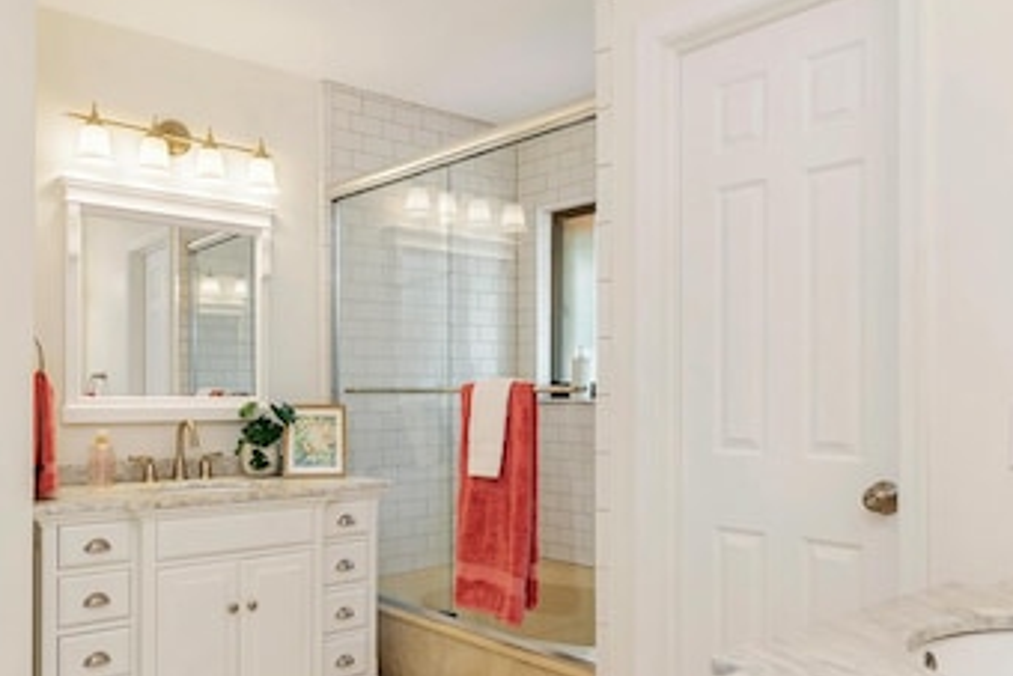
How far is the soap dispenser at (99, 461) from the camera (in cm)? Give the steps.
Edge pixels: (101, 430), (101, 486)
Actual span ≈ 18.5 cm
Span in the image = 486 − 430 = 56 px
Focal length ≈ 900 px
Depth = focal length × actual span / span in the image = 900 × 18.5 / 56 = 297.3 cm
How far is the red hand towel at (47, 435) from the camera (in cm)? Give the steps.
Edge pixels: (44, 370), (46, 501)
Actual span ≈ 38.1 cm
Span in the image = √((46 − 44)² + (501 − 370)²) = 131 px
Depth = focal length × actual span / span in the image = 900 × 38.1 / 131 = 261.8 cm
